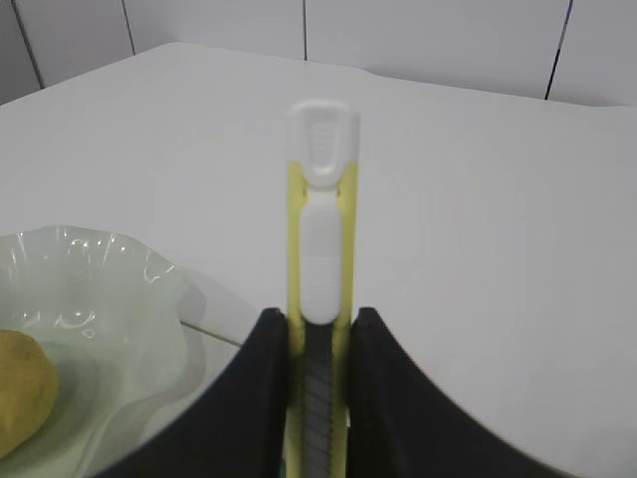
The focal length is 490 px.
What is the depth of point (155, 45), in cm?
101.0
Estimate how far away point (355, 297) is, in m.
0.376
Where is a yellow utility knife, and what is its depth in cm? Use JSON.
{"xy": [323, 124], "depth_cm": 9.9}
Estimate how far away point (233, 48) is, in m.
0.926
